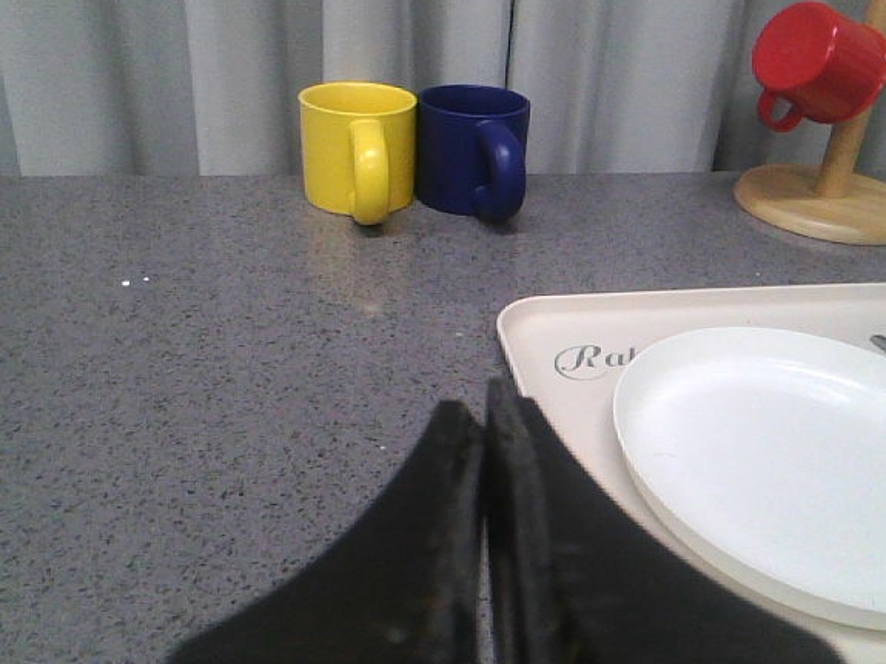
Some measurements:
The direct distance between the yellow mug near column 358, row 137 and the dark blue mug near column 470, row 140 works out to 8 cm.
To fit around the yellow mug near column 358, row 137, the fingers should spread 8 cm.
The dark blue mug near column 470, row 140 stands 8 cm high.
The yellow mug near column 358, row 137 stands 8 cm high.
